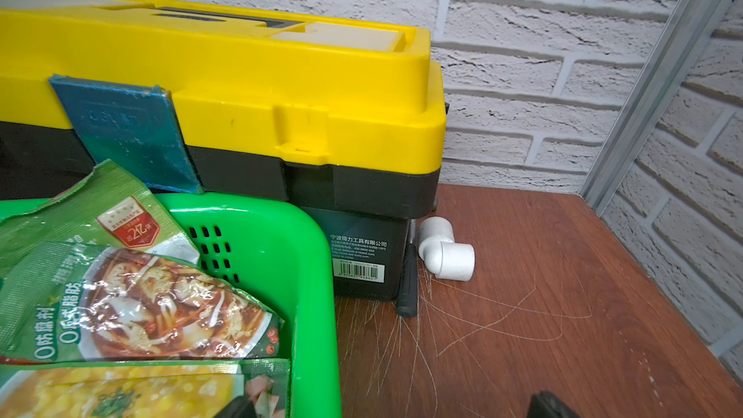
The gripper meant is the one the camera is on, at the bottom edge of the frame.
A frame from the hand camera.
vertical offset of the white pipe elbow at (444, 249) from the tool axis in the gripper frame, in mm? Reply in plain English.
The up/down move of the end effector in its own frame that lines it up with the white pipe elbow at (444, 249) is 35 mm down.

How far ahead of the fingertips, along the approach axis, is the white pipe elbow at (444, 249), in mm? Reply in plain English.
Along the tool axis, the white pipe elbow at (444, 249) sits beyond the tool tip by 184 mm.

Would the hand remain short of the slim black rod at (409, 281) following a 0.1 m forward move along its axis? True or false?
true

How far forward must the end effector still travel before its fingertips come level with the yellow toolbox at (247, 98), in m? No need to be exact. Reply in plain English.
The approach depth from the fingertips to the yellow toolbox at (247, 98) is about 0.10 m.

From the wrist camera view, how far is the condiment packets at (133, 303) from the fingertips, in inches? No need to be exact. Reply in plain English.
Measured from the fingertips, the condiment packets at (133, 303) is 6 in away.

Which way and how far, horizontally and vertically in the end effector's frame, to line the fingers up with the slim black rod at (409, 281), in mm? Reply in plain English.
To center the slim black rod at (409, 281) on the tool axis, the gripper moves 10 mm to the right and 55 mm down.

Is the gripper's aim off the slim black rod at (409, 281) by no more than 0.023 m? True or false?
false

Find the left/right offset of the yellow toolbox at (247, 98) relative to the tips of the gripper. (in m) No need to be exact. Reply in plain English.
The lateral shift required before the jaws line up with the yellow toolbox at (247, 98) is 0.08 m to the left.

